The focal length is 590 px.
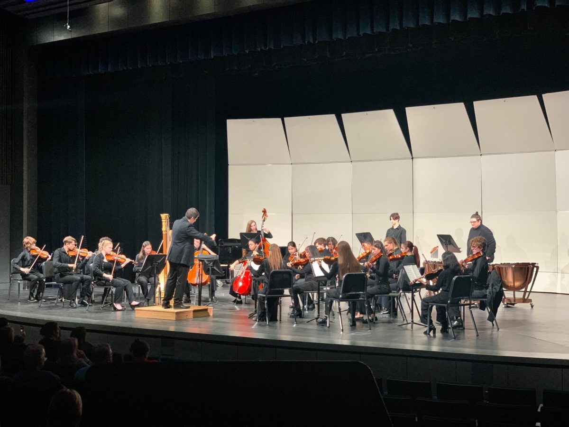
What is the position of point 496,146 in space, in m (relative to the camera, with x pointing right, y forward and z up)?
(4.02, 11.21, 1.26)

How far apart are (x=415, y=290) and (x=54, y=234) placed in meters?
8.98

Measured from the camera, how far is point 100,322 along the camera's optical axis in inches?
283

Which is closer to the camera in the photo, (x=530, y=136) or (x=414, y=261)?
(x=414, y=261)

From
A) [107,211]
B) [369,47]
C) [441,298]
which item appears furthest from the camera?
[107,211]

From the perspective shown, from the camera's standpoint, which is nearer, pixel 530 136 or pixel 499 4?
pixel 499 4

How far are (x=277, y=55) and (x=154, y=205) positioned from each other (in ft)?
15.2

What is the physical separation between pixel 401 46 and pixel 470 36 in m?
1.11

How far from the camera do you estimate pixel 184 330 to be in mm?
6617

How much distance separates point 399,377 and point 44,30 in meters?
10.4

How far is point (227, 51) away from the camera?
10.4 m

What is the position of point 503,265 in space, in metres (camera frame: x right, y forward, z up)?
(3.34, 9.02, -0.80)

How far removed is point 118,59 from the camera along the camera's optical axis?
38.4 ft

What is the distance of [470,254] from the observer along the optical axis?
27.3 ft

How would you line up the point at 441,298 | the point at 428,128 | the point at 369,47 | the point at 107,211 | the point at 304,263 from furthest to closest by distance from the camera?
the point at 107,211 > the point at 428,128 > the point at 369,47 > the point at 304,263 > the point at 441,298

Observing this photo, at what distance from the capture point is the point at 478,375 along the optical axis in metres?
5.24

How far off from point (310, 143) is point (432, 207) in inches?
117

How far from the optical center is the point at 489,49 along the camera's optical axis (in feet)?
34.5

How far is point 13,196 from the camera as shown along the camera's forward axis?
1294 cm

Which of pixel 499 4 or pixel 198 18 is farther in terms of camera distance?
pixel 198 18

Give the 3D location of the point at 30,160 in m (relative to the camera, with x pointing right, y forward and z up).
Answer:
(-5.62, 13.09, 1.18)

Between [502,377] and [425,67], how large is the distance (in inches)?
287

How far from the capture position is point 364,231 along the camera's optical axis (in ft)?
40.3
